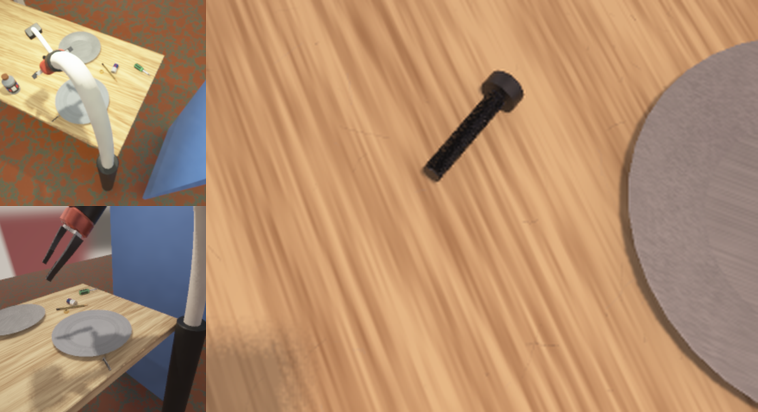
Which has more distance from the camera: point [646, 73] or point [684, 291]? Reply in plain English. Point [646, 73] is the farther one.
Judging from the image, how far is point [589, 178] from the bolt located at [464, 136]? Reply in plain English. About 7.6 cm.
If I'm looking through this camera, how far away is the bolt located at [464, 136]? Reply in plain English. About 39.9 cm from the camera.
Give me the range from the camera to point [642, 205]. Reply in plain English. Looks like 39.7 cm.
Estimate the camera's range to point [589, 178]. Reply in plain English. Around 41.9 cm.
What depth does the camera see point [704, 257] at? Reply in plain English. The depth is 40.3 cm.
